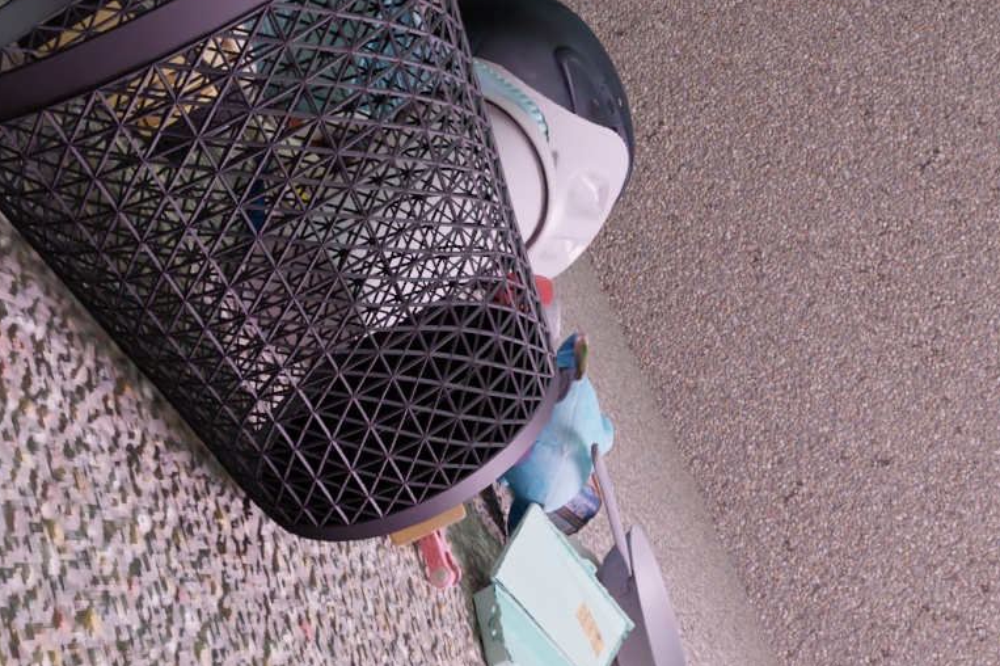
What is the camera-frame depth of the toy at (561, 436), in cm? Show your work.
Edge pixels: (588, 350), (508, 532)
Physical size parallel to the image plane ≈ 17.0 cm
Apparent size = √((588 - 508)² + (532 - 350)²) = 199 px
Focal length ≈ 1200 px
Depth = focal length · physical size / apparent size = 1200 · 17.0 / 199 = 102.5 cm
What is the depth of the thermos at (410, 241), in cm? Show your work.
Edge pixels: (251, 224), (516, 224)
Physical size parallel to the image plane ≈ 16.6 cm
Apparent size = 516 - 251 = 265 px
Depth = focal length · physical size / apparent size = 1200 · 16.6 / 265 = 75.2 cm
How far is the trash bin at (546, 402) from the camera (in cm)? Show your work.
Edge pixels: (561, 302), (488, 480)
Physical size parallel to the image plane ≈ 14.2 cm
Apparent size = √((561 - 488)² + (480 - 302)²) = 192 px
Depth = focal length · physical size / apparent size = 1200 · 14.2 / 192 = 88.8 cm
